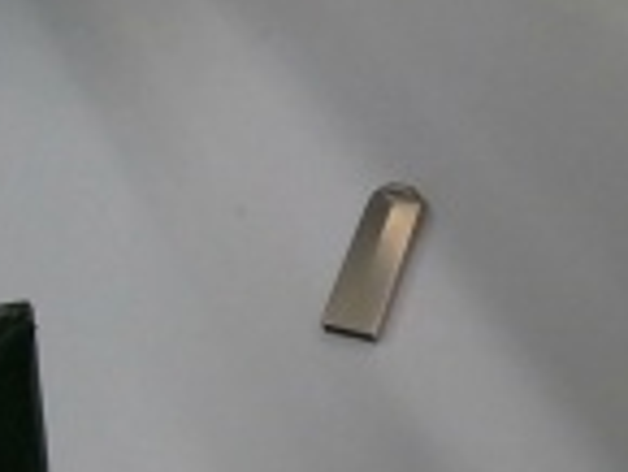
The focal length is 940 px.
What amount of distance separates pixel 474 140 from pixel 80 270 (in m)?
0.096

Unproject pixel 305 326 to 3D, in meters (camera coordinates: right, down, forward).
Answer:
(-0.001, 0.019, 0.201)

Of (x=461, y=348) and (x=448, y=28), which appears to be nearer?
(x=461, y=348)

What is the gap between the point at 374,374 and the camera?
19.1 cm

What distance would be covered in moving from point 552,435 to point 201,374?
0.240ft

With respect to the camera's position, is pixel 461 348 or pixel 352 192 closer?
pixel 461 348

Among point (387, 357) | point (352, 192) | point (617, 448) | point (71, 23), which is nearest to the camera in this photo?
point (617, 448)

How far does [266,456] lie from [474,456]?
0.041 metres

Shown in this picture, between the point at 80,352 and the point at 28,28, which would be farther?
the point at 28,28

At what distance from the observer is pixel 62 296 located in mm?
217

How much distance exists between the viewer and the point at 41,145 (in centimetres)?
24.7

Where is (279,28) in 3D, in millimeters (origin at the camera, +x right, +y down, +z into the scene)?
(-9, -56, 257)

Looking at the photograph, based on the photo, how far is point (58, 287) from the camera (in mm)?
219

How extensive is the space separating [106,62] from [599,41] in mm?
130

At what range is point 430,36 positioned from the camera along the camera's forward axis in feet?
0.804

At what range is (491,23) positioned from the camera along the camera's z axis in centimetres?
24.4

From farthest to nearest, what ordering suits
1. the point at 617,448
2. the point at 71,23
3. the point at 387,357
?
the point at 71,23
the point at 387,357
the point at 617,448

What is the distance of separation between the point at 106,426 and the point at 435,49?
123 millimetres

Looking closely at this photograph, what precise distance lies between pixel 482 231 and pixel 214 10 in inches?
4.18

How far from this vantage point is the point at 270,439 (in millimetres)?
187

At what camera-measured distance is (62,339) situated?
21.0 centimetres

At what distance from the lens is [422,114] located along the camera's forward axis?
9.07 inches

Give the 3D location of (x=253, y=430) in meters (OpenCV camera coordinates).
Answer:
(-0.012, 0.039, 0.189)
